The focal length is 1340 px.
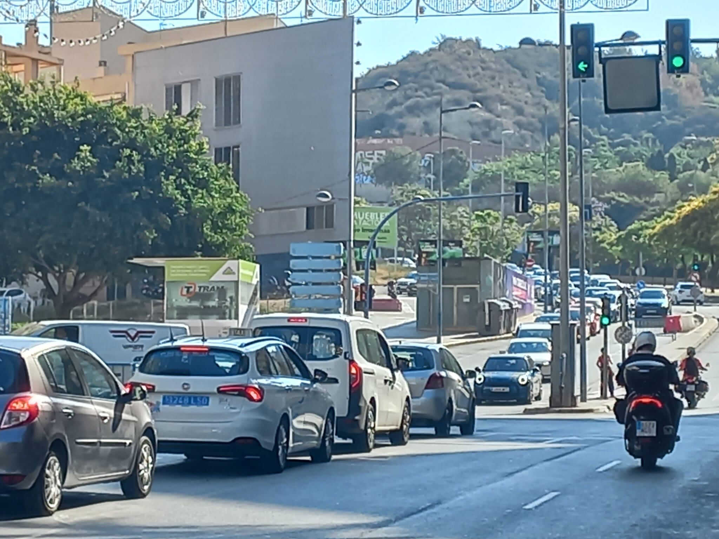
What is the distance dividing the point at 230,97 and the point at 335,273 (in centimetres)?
3022

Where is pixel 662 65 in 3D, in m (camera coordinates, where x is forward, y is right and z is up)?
(27.14, 6.12, 4.13)

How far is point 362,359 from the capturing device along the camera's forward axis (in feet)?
60.9

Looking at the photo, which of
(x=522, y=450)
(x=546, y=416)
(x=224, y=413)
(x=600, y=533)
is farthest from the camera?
(x=546, y=416)

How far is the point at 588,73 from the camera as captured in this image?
21703 mm

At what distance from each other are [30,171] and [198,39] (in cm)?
2850

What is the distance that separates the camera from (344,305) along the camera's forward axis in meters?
47.0

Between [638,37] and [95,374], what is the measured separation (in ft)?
78.2

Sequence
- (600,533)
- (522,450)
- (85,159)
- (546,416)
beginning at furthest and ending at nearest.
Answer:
(85,159) → (546,416) → (522,450) → (600,533)

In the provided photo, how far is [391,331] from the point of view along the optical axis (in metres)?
68.3

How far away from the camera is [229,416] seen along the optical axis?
591 inches

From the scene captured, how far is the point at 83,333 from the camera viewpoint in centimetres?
3394

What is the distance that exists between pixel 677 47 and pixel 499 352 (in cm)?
3985

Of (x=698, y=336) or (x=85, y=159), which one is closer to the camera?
(x=85, y=159)

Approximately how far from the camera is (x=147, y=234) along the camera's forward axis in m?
52.8

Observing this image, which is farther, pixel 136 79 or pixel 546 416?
pixel 136 79

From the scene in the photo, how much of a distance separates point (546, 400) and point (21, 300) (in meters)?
29.0

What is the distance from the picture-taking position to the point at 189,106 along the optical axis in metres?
69.4

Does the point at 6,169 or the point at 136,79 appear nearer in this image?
the point at 6,169

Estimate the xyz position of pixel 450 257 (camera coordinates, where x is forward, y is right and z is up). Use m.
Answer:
(70.81, 4.82, 0.62)

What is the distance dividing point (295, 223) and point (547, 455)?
49711mm

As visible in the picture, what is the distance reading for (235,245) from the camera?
57.6 m

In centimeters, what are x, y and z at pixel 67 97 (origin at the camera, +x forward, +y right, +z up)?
(5553, -1207, 713)
